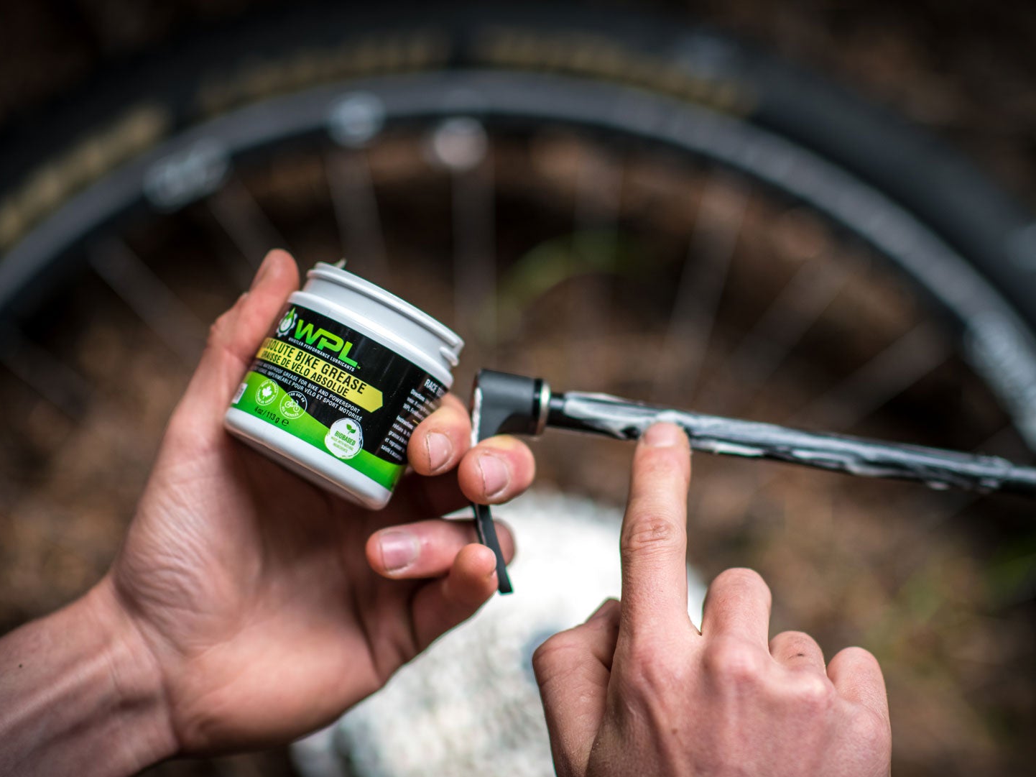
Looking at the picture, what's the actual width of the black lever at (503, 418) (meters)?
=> 0.022 meters.
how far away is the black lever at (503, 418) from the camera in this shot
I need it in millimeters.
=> 319 millimeters.
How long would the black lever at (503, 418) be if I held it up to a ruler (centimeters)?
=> 6.7 centimeters.
